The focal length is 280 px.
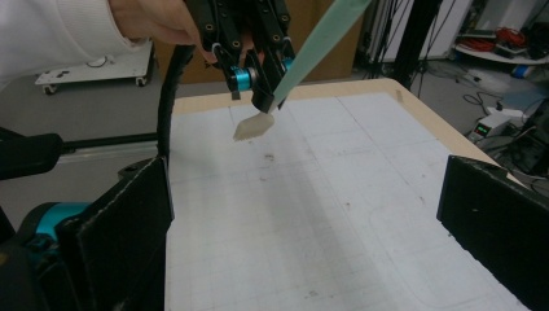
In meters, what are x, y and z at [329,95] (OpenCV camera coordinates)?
(0.136, -0.148, 0.698)

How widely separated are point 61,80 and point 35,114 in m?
0.30

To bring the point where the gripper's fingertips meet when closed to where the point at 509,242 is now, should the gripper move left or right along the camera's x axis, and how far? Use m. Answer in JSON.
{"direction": "right", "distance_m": 0.049}

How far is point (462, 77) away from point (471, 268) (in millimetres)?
2393

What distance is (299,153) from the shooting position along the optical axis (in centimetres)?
50.3

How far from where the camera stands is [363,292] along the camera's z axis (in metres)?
0.32

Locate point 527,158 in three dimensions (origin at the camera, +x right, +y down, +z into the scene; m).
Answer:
(1.263, 0.020, 1.394)

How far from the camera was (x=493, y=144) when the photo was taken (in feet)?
4.88

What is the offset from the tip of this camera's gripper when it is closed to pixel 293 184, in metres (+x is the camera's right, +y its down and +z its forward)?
(0.021, 0.040, 0.333)

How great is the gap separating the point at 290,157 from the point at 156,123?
4.310 feet

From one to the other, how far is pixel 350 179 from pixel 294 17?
5.186 feet

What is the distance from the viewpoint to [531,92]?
206.8 centimetres

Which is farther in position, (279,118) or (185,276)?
(279,118)

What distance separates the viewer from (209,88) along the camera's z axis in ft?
6.33

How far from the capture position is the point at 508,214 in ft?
0.23

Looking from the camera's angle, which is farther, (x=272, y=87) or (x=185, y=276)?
(x=185, y=276)

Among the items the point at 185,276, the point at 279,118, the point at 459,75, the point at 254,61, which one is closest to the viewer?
the point at 254,61

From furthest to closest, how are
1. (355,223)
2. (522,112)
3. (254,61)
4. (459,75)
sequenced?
(459,75) → (522,112) → (355,223) → (254,61)

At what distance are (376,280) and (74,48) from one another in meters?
0.42

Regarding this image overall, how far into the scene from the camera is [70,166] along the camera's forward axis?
4.367 ft

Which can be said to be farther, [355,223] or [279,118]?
[279,118]

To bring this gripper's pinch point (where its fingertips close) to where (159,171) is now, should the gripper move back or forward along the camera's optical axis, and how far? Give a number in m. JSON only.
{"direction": "back", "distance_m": 0.027}

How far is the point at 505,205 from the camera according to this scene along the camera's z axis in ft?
0.23

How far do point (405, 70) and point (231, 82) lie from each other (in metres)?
1.41

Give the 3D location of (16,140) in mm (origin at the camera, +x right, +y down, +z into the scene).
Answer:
(-436, -24, 471)

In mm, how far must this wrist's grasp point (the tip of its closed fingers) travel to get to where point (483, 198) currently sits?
61

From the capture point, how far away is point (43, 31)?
274 mm
